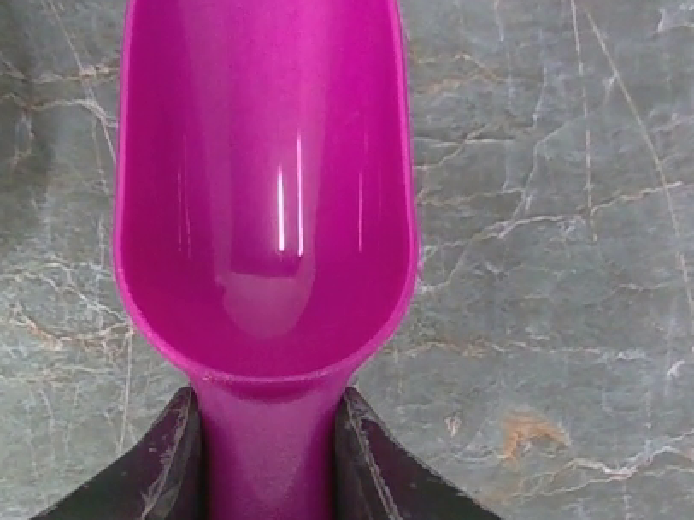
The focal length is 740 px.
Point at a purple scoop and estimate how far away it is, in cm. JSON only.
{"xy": [265, 248], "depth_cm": 15.8}
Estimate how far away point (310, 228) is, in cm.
15.9
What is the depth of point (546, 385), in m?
0.196
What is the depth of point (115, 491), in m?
0.091
